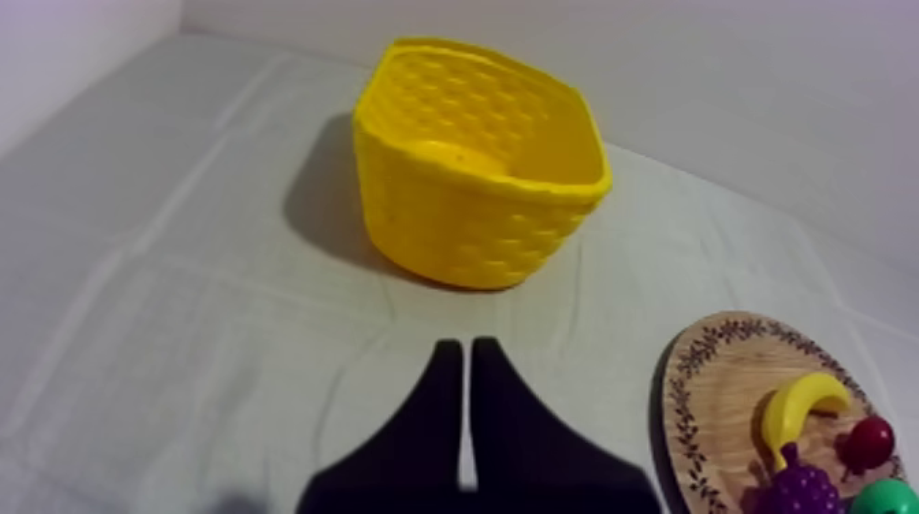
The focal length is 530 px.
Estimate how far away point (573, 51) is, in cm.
63.8
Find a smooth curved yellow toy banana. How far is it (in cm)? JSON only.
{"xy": [815, 391], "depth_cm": 38.9}
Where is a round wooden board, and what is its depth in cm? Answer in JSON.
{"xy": [739, 352], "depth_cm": 43.9}
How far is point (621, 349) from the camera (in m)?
0.417
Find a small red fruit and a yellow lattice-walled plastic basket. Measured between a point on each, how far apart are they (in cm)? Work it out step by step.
Small red fruit: pixel (869, 443), depth ≈ 35.2 cm
Yellow lattice-walled plastic basket: pixel (447, 209), depth ≈ 35.3 cm
Offset in the image plane ≈ 43.0 cm
Depth offset = 35.3 − 35.2 = 0.1 cm
Distance = √(offset in the image plane² + depth offset²) = √(43.0² + 0.1²) = 43.0 cm
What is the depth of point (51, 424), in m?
0.233
